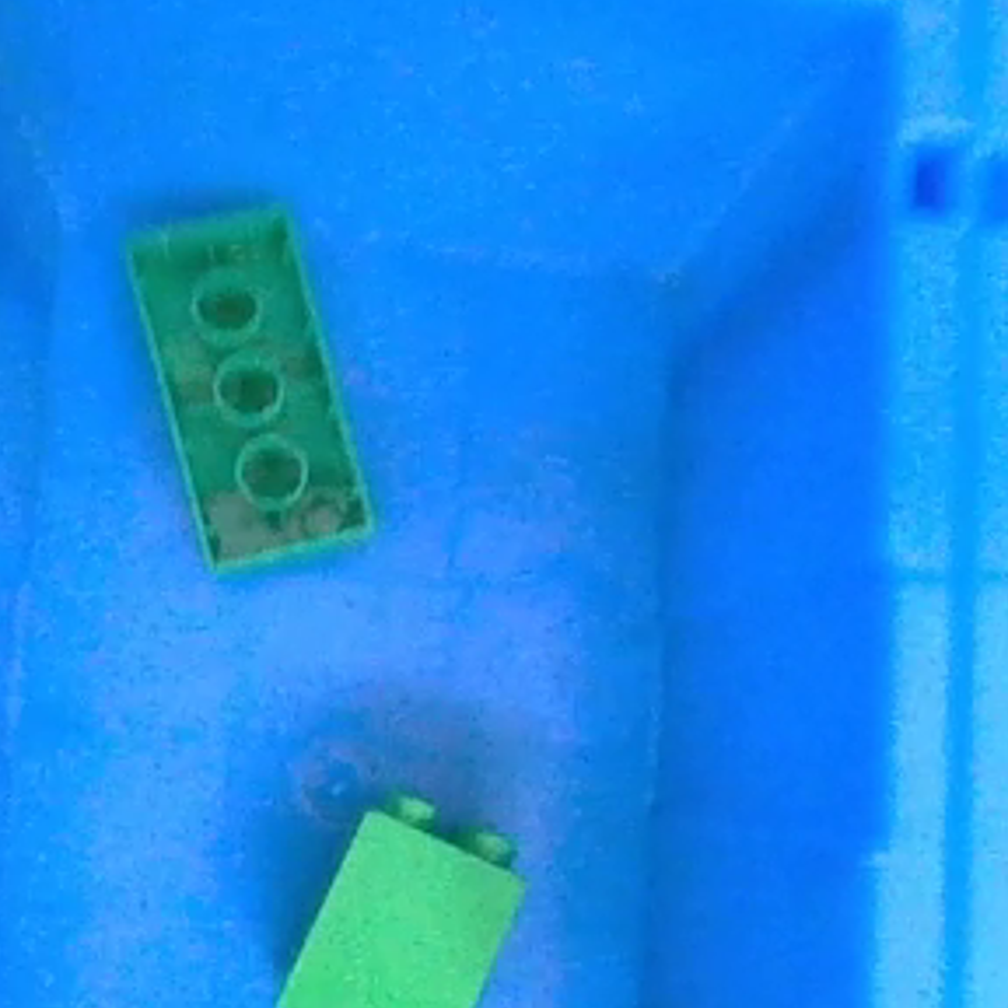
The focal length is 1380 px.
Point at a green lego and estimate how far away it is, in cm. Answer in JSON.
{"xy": [253, 397], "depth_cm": 25.9}
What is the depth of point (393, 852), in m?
0.240
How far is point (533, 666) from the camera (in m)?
0.279
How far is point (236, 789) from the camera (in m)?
0.268
